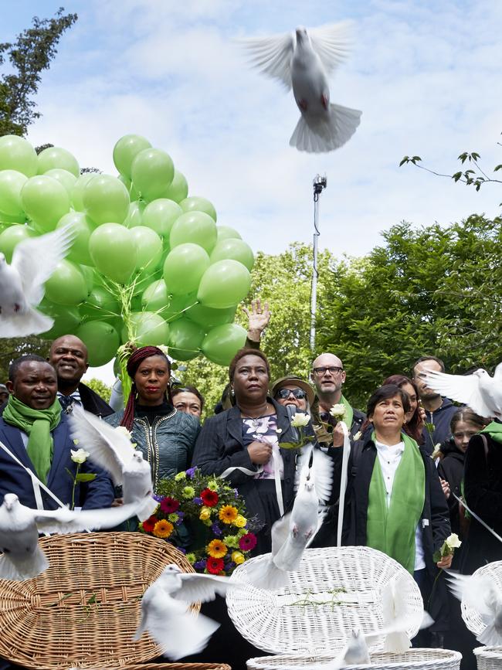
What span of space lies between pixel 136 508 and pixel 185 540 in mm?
596

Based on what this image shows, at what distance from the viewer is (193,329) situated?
6531 mm

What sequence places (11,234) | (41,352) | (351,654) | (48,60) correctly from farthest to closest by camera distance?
(48,60)
(41,352)
(11,234)
(351,654)

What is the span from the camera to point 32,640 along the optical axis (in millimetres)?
2762

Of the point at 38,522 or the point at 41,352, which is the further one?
the point at 41,352

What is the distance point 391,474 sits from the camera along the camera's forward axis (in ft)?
12.7

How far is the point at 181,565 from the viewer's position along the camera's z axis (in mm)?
2902

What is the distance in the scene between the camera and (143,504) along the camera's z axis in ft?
9.87

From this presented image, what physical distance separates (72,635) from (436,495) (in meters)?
1.90

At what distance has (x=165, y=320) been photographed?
20.5 ft

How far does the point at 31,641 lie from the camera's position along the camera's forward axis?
276 centimetres

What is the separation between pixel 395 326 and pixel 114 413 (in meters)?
13.6

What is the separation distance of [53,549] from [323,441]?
1376 millimetres

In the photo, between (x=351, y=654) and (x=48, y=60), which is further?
(x=48, y=60)

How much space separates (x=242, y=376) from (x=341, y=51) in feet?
5.09

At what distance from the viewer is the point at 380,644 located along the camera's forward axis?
2.96 m

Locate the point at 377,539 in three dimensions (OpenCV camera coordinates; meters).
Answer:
(0.58, 0.94, 3.73)

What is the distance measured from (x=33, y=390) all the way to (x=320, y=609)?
5.17 ft

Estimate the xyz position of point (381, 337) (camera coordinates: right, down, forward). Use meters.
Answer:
(2.75, 0.05, 16.98)

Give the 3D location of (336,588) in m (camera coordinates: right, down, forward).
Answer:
(0.33, 0.99, 3.16)

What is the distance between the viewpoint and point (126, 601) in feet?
9.50

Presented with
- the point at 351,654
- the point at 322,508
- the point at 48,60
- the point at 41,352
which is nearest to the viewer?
the point at 351,654
